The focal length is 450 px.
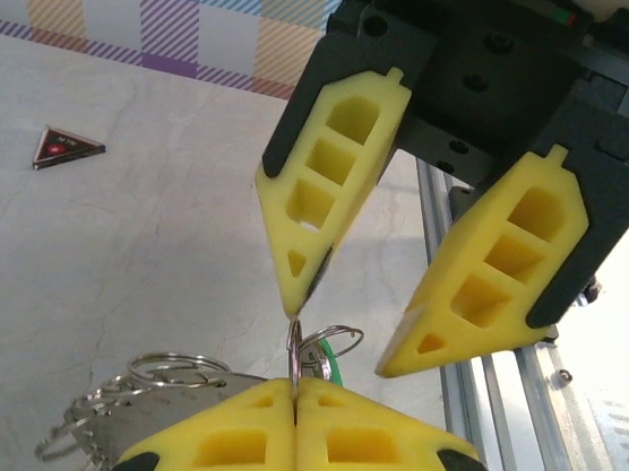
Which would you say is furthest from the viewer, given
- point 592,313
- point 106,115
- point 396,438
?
point 106,115

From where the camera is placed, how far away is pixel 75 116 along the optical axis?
480 mm

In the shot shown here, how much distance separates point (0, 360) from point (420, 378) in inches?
11.14

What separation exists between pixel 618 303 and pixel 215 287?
15.07 inches

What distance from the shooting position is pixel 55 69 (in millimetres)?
550

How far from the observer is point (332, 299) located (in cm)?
36.5

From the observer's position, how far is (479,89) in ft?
0.405

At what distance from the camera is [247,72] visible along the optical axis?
2.221 feet

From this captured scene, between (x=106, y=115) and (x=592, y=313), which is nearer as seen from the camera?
(x=592, y=313)

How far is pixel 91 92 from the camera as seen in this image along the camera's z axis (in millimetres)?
525

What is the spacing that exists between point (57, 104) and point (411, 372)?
53.1 centimetres

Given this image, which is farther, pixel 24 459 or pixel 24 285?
pixel 24 285

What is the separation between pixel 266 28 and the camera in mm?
633

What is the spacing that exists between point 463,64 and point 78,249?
0.328m

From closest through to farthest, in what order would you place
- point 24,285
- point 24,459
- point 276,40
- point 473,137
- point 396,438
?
1. point 396,438
2. point 473,137
3. point 24,459
4. point 24,285
5. point 276,40

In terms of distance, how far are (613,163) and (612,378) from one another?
0.344 metres

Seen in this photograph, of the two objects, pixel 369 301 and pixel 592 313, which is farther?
pixel 592 313

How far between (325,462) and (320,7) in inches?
25.53

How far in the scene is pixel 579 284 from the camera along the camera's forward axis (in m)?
0.101

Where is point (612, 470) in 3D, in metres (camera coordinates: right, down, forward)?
(0.200, 0.158, 0.305)

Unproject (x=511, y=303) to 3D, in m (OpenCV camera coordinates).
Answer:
(0.045, 0.015, 0.103)

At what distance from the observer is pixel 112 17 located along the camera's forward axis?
0.643m

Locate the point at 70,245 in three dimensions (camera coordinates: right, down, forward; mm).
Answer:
(-197, 8, 348)
